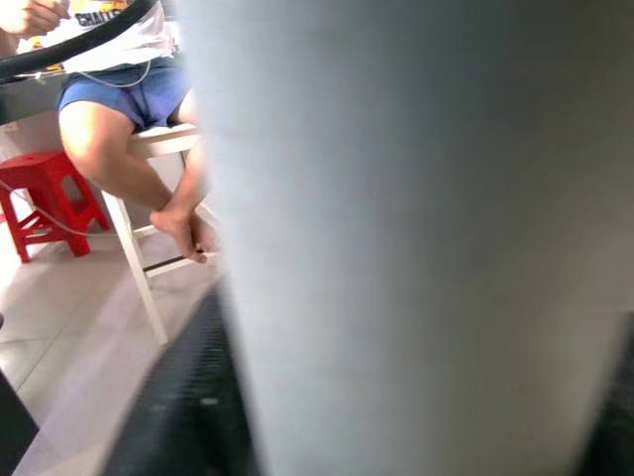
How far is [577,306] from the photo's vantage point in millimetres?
52

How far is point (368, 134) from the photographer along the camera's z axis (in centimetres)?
4.6

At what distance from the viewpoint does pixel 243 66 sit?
1.82 inches

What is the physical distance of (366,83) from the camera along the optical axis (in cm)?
4.4

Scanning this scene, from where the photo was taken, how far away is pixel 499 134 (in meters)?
0.044

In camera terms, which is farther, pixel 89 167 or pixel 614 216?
pixel 89 167

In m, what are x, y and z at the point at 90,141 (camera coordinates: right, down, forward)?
(-0.504, -0.210, 0.896)

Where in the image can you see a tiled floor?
(90, 358)

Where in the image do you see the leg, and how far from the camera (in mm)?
(416, 239), 49 mm

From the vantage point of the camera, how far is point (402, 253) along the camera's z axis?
0.050m

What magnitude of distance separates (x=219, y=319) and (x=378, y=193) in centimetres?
3.1

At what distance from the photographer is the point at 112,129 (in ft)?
3.047

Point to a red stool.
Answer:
(45, 193)

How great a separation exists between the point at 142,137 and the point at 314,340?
1076 mm

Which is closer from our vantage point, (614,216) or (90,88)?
(614,216)

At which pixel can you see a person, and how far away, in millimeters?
[130, 99], 1003 millimeters

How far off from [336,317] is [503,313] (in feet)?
0.071

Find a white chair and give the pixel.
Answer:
[132,247]

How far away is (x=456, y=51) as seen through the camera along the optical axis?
4.1 cm

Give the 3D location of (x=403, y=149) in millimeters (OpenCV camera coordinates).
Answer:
(10, -10, 45)

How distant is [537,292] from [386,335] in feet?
0.065
